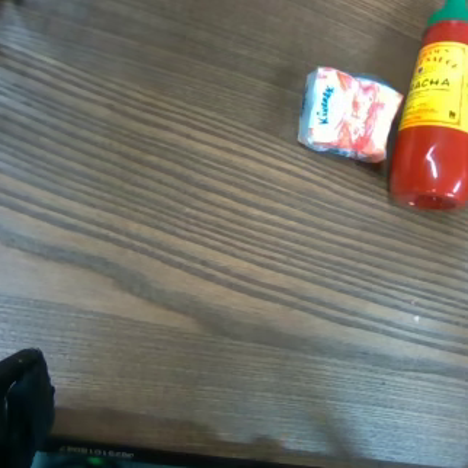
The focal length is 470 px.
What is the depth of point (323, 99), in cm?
32.8
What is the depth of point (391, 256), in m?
0.379
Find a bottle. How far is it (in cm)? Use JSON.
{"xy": [432, 172], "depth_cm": 33.5}
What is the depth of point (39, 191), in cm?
29.9
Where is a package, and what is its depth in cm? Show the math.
Location: (352, 103)
Edges: (303, 104), (391, 124)
Span in the image = √((391 - 303)² + (124 - 104)²) = 90 px
True span ≈ 6.6 cm
Distance = focal length · true span / span in the image = 470 · 6.6 / 90 = 34.5 cm
